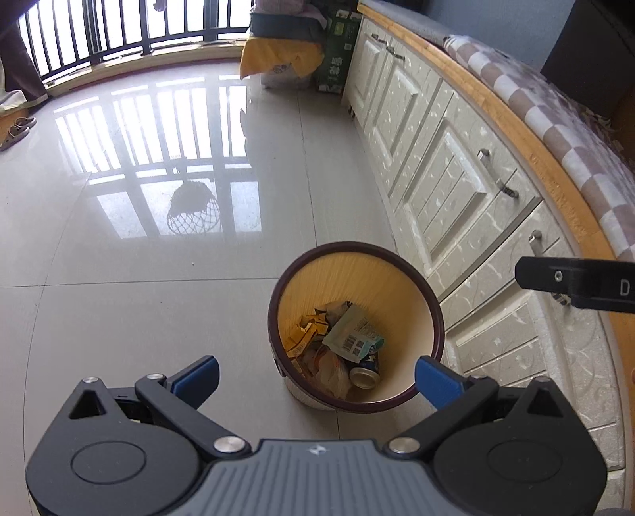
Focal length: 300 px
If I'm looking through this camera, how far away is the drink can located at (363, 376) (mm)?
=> Roughly 530 millimeters.
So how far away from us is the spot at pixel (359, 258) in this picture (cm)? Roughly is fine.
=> Roughly 46 centimeters.
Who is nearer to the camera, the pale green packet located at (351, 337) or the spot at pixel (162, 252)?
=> The pale green packet located at (351, 337).
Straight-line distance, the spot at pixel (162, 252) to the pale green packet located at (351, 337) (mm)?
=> Roughly 520 millimeters.
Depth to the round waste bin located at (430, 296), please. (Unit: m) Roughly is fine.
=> Roughly 0.42 meters.
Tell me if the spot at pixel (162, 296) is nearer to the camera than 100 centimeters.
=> Yep.
